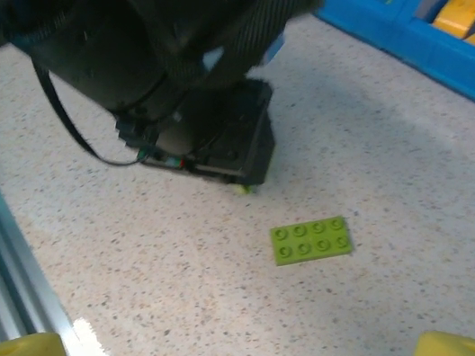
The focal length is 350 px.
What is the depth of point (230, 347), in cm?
27.8
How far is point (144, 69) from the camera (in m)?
0.154
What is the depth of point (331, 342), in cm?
27.1
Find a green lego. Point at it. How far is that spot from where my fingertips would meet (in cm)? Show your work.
Where the fingertips would meet: at (237, 350), depth ~ 9.3 cm
Green lego: at (322, 238), depth ~ 29.7 cm
Forward = object depth - fingertip depth = 29.7 - 9.3 = 20.4 cm
Right of the fingertips ~ 7.4 cm
Down from the fingertips ~ -1.8 cm
Straight-line distance = sqrt(forward**2 + right**2 + down**2) = sqrt(20.4**2 + 7.4**2 + (-1.8)**2) = 21.8 cm
